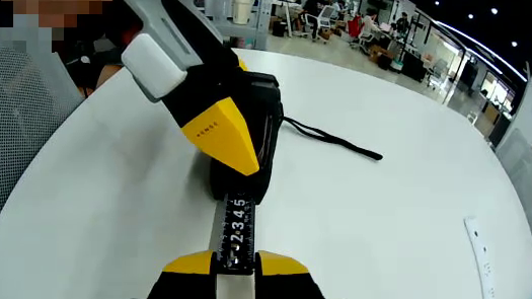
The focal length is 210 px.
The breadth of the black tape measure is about 0.8 inches.
